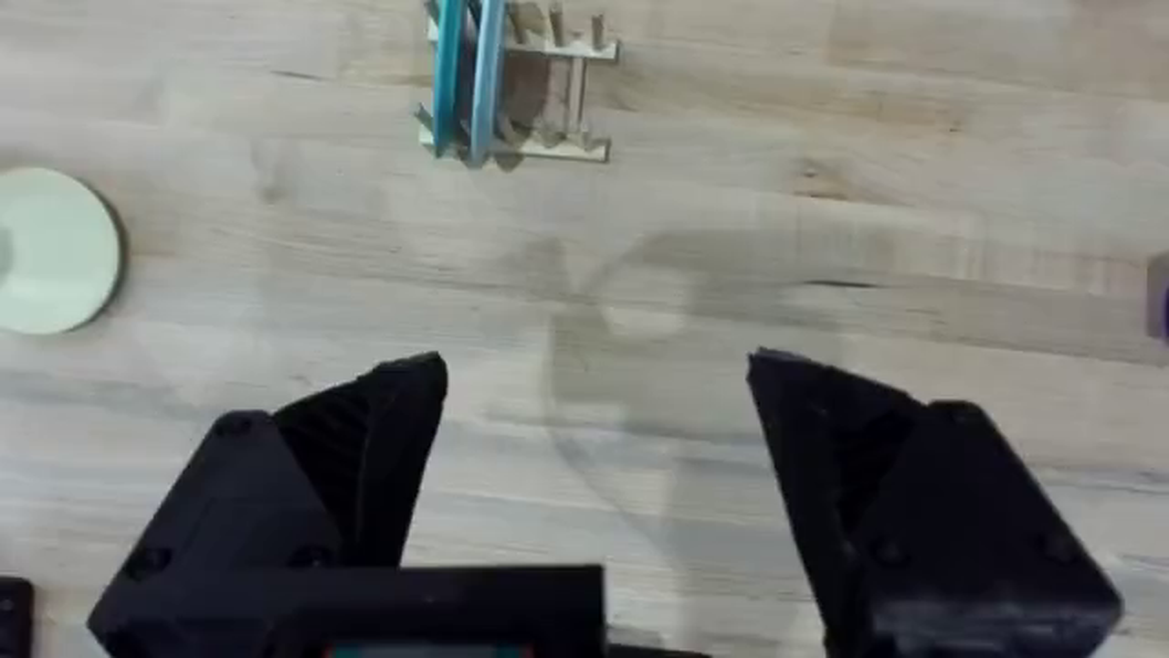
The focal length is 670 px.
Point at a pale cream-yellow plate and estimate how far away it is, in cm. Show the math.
Position in the image: (59, 231)
Edge pixels: (61, 174), (61, 331)
Size in pixels = 331 − 174 = 157 px
Physical size ≈ 11.1 cm
Distance = focal length × physical size ÷ size in pixels = 670 × 11.1 ÷ 157 = 47.4 cm
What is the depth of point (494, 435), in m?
0.477
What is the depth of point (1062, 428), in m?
0.475
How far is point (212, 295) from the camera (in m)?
0.472
